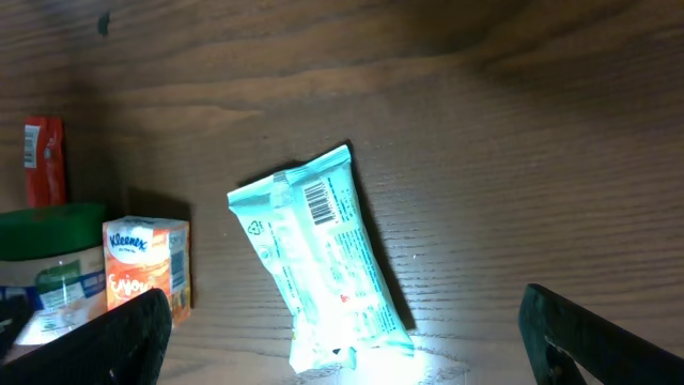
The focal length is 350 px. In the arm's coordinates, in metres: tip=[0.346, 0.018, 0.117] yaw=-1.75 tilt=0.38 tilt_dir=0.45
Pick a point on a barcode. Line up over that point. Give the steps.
Barcode: pixel (316, 197)
Going straight down, the gripper lands at: (386, 223)
Gap right in the picture: about -0.041 m
Gap up in the picture: about 0.017 m
Picture right, in the arm's axes = (cos(yaw), sin(yaw)) = (cos(-1.75), sin(-1.75)) = (-0.178, -0.984)
Picture up, in the arm's axes = (-sin(yaw), cos(yaw)) = (0.984, -0.178)
Move = gap right * picture right + gap up * picture up = -0.041 * (-0.178, -0.984) + 0.017 * (0.984, -0.178) = (0.024, 0.037) m
Goal = tip + move = (0.346, 0.018) + (0.024, 0.037) = (0.370, 0.055) m
Length of the move = sqrt(0.024^2 + 0.037^2) = 0.044 m
Lined up already (within 0.02 m)? 0.044 >= 0.02, so no
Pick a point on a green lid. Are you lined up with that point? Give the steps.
Green lid: pixel (56, 230)
Going straight down, the gripper lands at: (386, 223)
Gap right in the picture: about -0.205 m
Gap up in the picture: about -0.007 m
Picture right, in the arm's axes = (cos(yaw), sin(yaw)) = (cos(-1.75), sin(-1.75)) = (-0.178, -0.984)
Picture up, in the arm's axes = (-sin(yaw), cos(yaw)) = (0.984, -0.178)
Move = gap right * picture right + gap up * picture up = -0.205 * (-0.178, -0.984) + (-0.007) * (0.984, -0.178) = (0.030, 0.203) m
Goal = tip + move = (0.346, 0.018) + (0.030, 0.203) = (0.376, 0.221) m
Length of the move = sqrt(0.030^2 + 0.203^2) = 0.205 m
Lined up (within 0.02 m)? 0.205 >= 0.02, so no
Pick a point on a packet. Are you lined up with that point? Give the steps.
Packet: pixel (145, 242)
Going straight down, the gripper lands at: (386, 223)
Gap right in the picture: about -0.154 m
Gap up in the picture: about -0.016 m
Picture right, in the arm's axes = (cos(yaw), sin(yaw)) = (cos(-1.75), sin(-1.75)) = (-0.178, -0.984)
Picture up, in the arm's axes = (-sin(yaw), cos(yaw)) = (0.984, -0.178)
Move = gap right * picture right + gap up * picture up = -0.154 * (-0.178, -0.984) + (-0.016) * (0.984, -0.178) = (0.012, 0.154) m
Goal = tip + move = (0.346, 0.018) + (0.012, 0.154) = (0.358, 0.172) m
Length of the move = sqrt(0.012^2 + 0.154^2) = 0.154 m
Lined up (within 0.02 m)? 0.154 >= 0.02, so no
